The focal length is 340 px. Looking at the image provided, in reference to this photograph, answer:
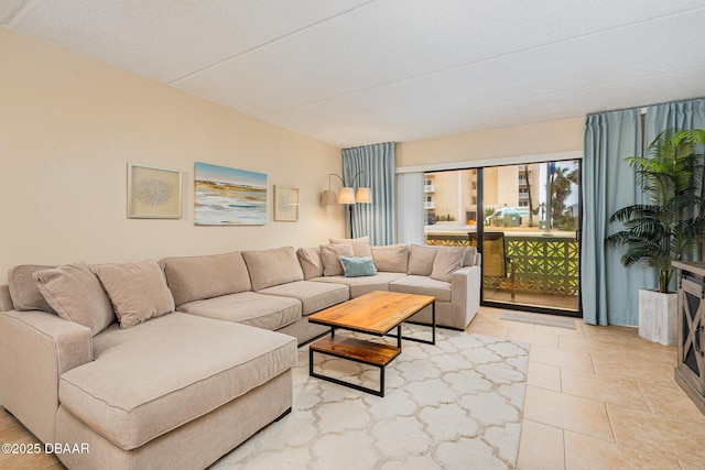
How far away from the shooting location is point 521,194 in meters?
4.45

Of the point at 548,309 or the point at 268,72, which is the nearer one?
the point at 268,72

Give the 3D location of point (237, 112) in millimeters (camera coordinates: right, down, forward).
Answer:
(-1250, -1327, 3688)

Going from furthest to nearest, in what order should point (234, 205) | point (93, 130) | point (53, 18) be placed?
point (234, 205), point (93, 130), point (53, 18)

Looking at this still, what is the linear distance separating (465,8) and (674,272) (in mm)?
3346

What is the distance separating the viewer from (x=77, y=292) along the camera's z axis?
1921mm

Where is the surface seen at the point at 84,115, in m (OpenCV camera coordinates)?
(-1.96, -0.88, 2.48)

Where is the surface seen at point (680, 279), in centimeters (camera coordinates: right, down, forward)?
(239, 32, 248)

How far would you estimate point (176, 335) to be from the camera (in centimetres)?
191

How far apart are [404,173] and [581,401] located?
3598 mm

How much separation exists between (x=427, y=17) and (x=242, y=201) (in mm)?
2581

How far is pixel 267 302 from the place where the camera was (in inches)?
112

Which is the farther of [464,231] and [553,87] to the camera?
[464,231]

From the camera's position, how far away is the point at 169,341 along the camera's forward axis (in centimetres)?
180

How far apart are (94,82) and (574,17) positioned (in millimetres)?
3288

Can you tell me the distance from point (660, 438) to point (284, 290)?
2.82m

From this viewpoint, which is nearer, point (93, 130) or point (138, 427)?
point (138, 427)

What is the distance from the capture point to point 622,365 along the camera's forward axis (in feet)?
8.77

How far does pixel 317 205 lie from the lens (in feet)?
16.2

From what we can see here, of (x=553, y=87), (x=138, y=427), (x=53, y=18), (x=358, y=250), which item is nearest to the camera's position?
(x=138, y=427)

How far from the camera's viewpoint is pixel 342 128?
14.2 feet

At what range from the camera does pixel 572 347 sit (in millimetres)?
3096

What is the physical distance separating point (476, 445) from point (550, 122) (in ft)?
12.4
